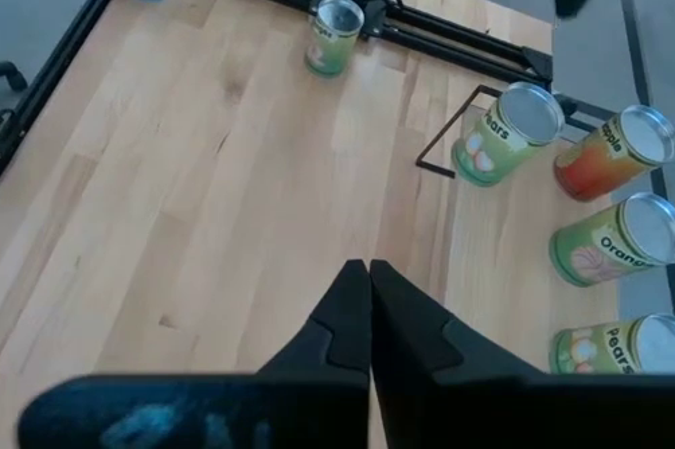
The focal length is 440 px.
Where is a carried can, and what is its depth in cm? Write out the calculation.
Location: (631, 238)
Edges: (609, 207), (627, 274)
Apparent span = √((627 − 609)² + (274 − 207)²) = 69 px
Actual span ≈ 6.5 cm
Depth = focal length × actual span / apparent span = 440 × 6.5 / 69 = 41.4 cm
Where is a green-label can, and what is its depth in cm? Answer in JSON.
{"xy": [651, 343], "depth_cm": 34.2}
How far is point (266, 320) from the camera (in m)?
0.523
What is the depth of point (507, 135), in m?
0.434
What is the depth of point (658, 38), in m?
2.422
